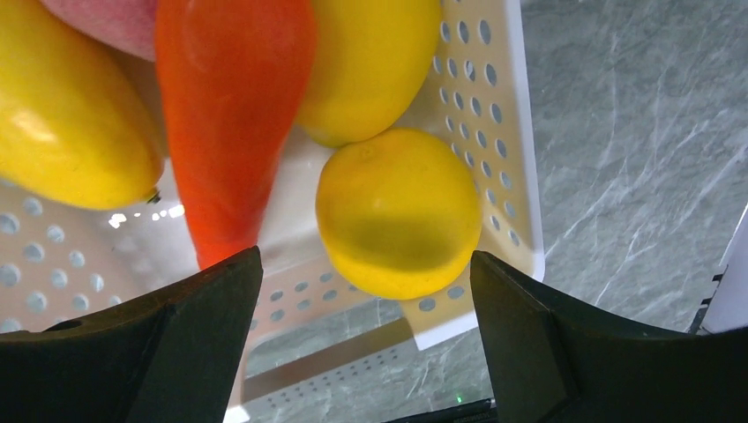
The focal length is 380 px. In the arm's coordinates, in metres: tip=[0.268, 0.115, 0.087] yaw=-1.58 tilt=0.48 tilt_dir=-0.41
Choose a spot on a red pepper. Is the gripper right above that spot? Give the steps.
Red pepper: pixel (235, 44)
Spot straight below the gripper: (362, 247)
Gap right in the image ~ -0.036 m
Gap up in the image ~ 0.077 m
Image right, in the arm's axes = (cos(yaw), sin(yaw)) = (cos(-1.58), sin(-1.58)) = (-0.009, -1.000)
Image up, in the arm's axes = (-sin(yaw), cos(yaw)) = (1.000, -0.009)
Move = gap right * image right + gap up * image up = -0.036 * (-0.009, -1.000) + 0.077 * (1.000, -0.009) = (0.077, 0.035) m
Target = tip + move = (0.268, 0.115) + (0.077, 0.035) = (0.345, 0.150) m
Length of the move = sqrt(0.077**2 + 0.035**2) = 0.085 m
Lined up (within 0.02 m)? 0.085 >= 0.02, so no
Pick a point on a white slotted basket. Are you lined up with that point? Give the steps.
White slotted basket: pixel (84, 259)
Spot straight below the gripper: (362, 247)
Gap right in the image ~ -0.130 m
Gap up in the image ~ -0.020 m
Image right, in the arm's axes = (cos(yaw), sin(yaw)) = (cos(-1.58), sin(-1.58)) = (-0.009, -1.000)
Image up, in the arm's axes = (-sin(yaw), cos(yaw)) = (1.000, -0.009)
Move = gap right * image right + gap up * image up = -0.130 * (-0.009, -1.000) + (-0.020) * (1.000, -0.009) = (-0.019, 0.130) m
Target = tip + move = (0.268, 0.115) + (-0.019, 0.130) = (0.249, 0.245) m
Length of the move = sqrt((-0.019)**2 + 0.130**2) = 0.131 m
Lined up (within 0.02 m)? 0.131 >= 0.02, so no
